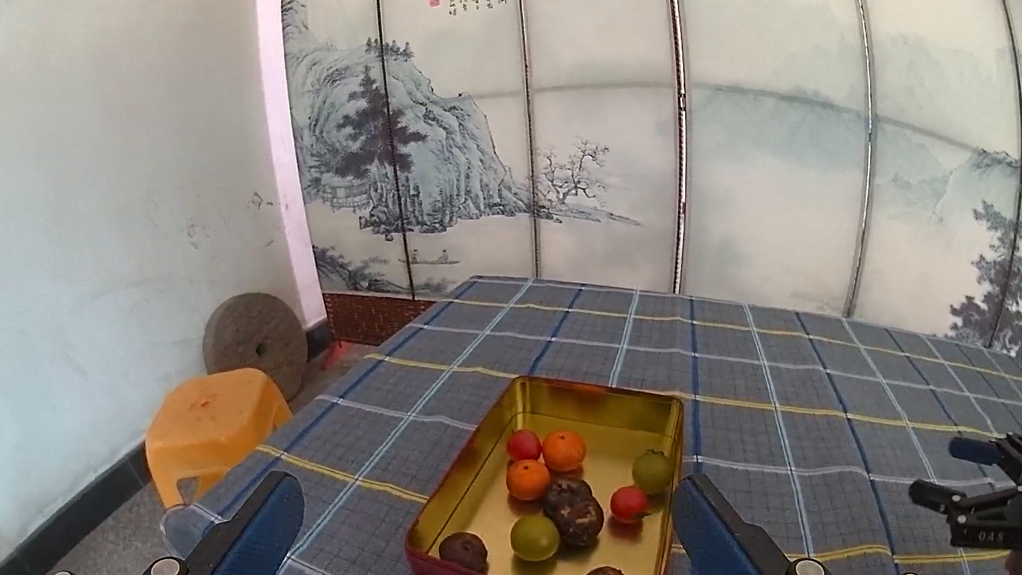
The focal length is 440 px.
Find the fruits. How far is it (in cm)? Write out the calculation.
Location: (559, 501)
Edge pixels: (544, 503), (586, 482)
Span in the image = sqrt((586 - 544)^2 + (503 - 482)^2) = 47 px
True span: about 3.8 cm
Distance = focal length * true span / span in the image = 440 * 3.8 / 47 = 35.6 cm
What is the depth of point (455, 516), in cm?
35.3
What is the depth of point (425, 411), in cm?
49.4
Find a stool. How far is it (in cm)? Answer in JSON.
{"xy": [216, 427], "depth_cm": 74.8}
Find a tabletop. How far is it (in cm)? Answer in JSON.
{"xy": [805, 391], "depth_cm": 45.0}
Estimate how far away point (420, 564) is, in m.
0.27
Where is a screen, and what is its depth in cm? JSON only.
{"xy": [626, 148], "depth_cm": 100.1}
